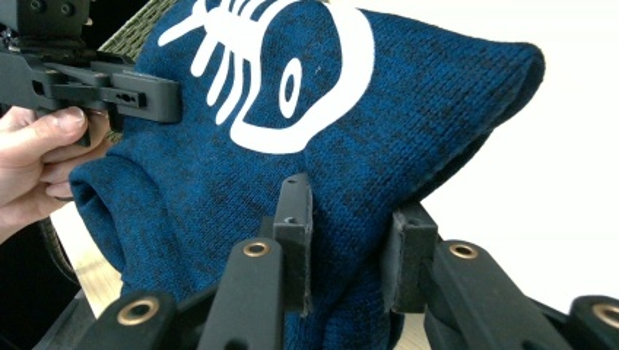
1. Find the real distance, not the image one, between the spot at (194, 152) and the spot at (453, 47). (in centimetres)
about 12.9 centimetres
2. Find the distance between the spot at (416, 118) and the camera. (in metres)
about 0.077 metres
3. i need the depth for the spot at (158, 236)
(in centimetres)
about 14.4 centimetres
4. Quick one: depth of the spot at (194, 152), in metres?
about 0.163 metres
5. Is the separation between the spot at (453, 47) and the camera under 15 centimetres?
yes
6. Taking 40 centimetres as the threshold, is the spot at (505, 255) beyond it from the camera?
no
